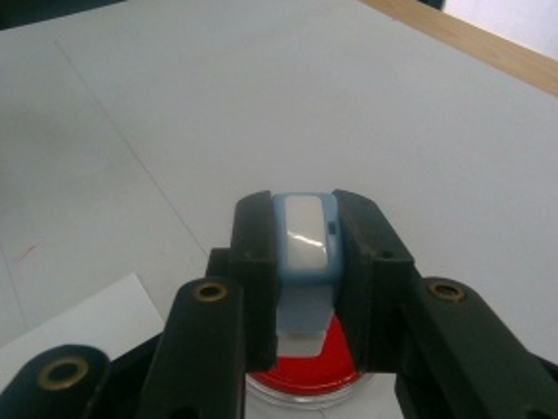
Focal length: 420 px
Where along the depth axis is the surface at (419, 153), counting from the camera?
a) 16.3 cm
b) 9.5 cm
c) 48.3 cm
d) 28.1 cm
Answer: d) 28.1 cm
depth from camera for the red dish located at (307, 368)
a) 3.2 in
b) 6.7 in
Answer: b) 6.7 in
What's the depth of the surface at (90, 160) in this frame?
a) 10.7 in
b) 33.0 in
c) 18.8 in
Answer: a) 10.7 in
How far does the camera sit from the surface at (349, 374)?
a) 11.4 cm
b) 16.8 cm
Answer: b) 16.8 cm
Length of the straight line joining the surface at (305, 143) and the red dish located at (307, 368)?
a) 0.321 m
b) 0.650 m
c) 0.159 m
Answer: c) 0.159 m
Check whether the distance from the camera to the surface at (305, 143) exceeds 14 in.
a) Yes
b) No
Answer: b) No
